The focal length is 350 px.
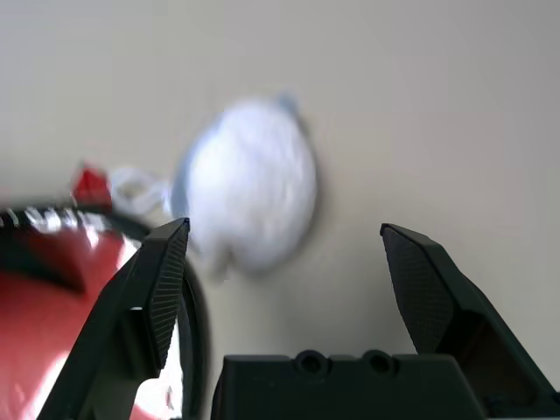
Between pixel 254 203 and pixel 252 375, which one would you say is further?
pixel 254 203

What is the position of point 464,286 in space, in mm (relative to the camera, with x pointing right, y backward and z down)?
(48, -87, 20)

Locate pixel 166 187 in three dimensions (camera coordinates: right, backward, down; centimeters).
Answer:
(-7.1, -22.4, -1.4)

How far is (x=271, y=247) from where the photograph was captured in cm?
19.8

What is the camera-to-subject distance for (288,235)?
0.20 meters

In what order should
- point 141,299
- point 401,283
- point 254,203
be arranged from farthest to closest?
point 254,203
point 401,283
point 141,299

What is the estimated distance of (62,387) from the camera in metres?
0.06

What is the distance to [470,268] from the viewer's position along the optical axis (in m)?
0.20

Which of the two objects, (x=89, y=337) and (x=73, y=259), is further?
(x=73, y=259)

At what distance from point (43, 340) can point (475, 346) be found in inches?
8.89

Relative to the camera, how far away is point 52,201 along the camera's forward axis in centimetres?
22.6

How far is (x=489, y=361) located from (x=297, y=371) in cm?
4.8

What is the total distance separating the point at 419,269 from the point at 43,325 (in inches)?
8.45

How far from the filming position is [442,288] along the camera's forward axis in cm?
8.9

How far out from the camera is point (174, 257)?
10.6 cm

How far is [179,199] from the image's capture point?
21.9 centimetres

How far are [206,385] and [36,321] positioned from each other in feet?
0.36

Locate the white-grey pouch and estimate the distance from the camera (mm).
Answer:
[248, 197], 194 mm
